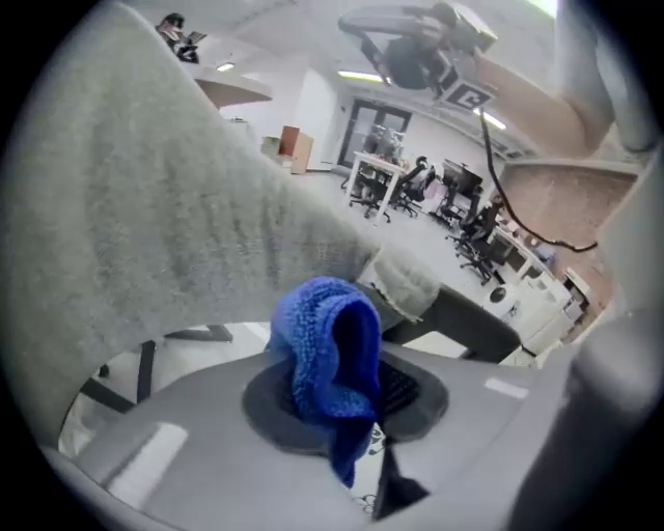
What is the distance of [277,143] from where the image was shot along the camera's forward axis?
274.5cm

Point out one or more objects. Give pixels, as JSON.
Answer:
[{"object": "cloth", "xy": [330, 354]}]

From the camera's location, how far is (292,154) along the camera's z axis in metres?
2.915

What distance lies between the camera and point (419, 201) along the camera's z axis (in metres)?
2.909
